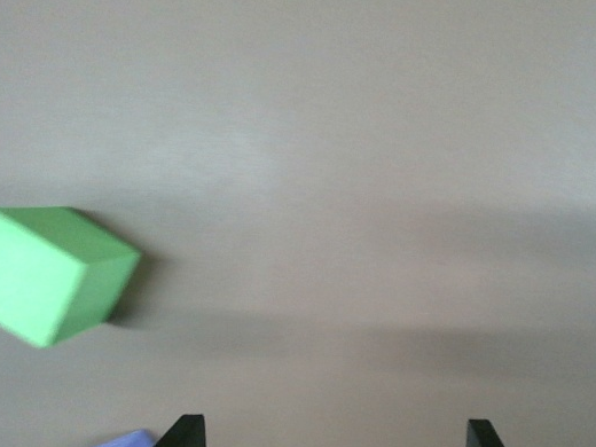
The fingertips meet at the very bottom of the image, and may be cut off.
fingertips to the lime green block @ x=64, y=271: 189 millimeters.
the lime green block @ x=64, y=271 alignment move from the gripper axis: 158 millimeters left / 56 millimeters up.
